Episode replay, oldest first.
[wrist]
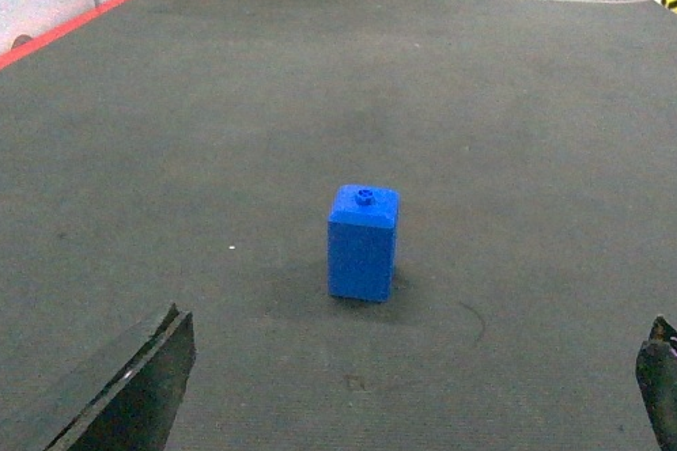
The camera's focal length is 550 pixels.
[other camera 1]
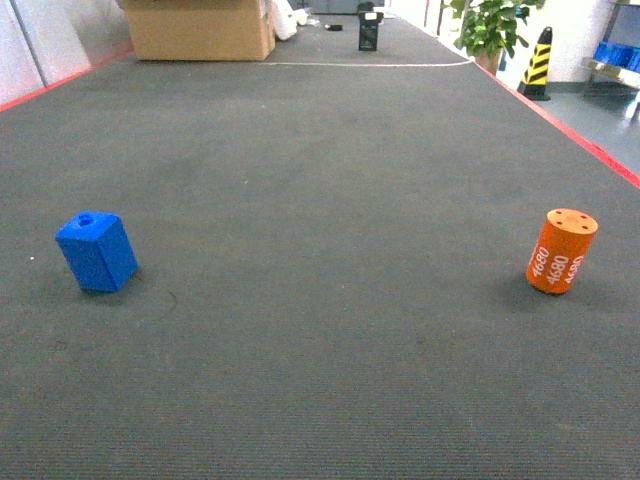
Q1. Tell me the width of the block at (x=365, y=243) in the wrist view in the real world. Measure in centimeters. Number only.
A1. 4.7

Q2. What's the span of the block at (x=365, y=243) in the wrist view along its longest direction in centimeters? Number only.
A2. 8.4

